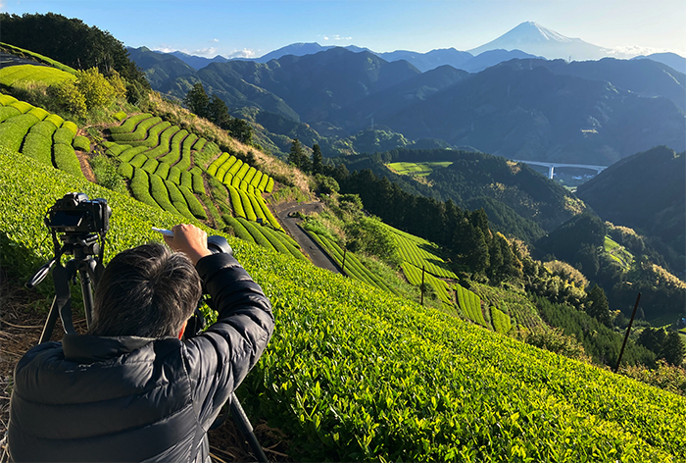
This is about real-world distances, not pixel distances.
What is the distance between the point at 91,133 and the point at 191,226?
3792 centimetres

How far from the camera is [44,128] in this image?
2473cm

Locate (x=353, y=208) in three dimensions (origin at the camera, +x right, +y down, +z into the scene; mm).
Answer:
(1981, -4434, 65438)

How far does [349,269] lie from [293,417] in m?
33.1

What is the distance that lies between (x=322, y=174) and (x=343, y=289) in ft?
235

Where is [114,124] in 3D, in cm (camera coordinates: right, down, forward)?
(-2407, -1129, 3575)

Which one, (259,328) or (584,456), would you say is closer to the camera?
(259,328)

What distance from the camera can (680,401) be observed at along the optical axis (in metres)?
9.88

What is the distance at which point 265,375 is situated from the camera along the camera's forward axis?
3098mm

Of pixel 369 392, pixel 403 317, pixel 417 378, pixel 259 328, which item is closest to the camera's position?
pixel 259 328

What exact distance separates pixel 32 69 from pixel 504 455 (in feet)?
162

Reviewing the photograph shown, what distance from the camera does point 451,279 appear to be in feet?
202

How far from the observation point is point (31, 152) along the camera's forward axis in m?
19.9

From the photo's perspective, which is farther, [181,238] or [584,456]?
[584,456]

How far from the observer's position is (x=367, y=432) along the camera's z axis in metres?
2.68

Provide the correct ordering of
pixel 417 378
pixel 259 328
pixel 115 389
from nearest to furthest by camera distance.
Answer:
1. pixel 115 389
2. pixel 259 328
3. pixel 417 378

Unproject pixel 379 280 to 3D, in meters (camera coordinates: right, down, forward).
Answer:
(4.23, 5.58, 39.12)

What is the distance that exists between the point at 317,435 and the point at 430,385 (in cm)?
169

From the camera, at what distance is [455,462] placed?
8.79ft

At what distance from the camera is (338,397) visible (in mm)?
2963

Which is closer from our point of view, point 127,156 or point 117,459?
point 117,459

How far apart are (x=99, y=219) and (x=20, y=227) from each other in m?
4.21

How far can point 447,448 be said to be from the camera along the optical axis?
8.77ft
